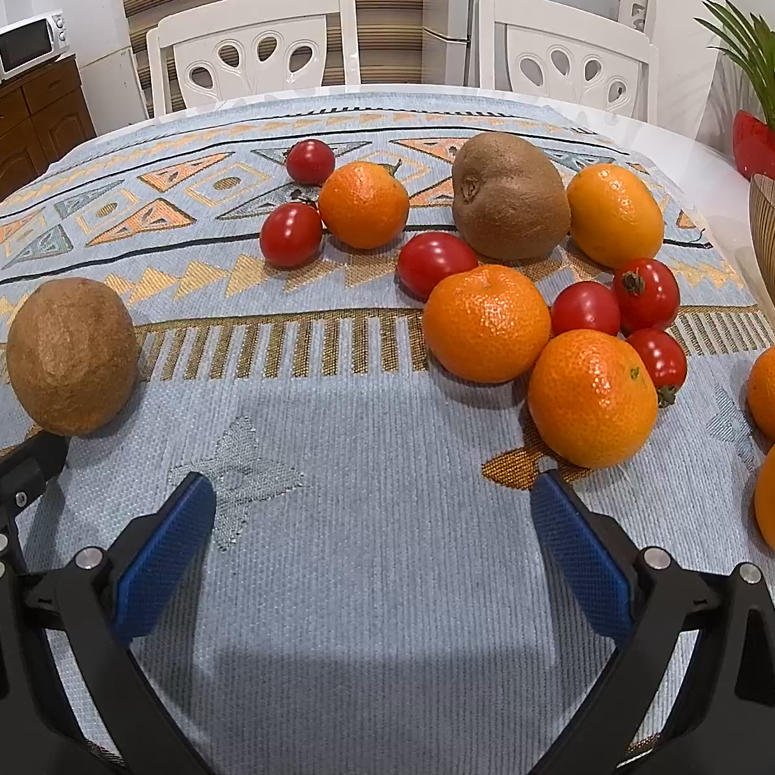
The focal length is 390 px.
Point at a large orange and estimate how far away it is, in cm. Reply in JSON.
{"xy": [484, 318], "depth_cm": 11.5}
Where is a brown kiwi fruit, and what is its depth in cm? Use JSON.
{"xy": [509, 206], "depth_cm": 14.2}
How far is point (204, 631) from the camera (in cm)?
8.5
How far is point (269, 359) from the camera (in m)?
0.141
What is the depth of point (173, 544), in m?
0.079
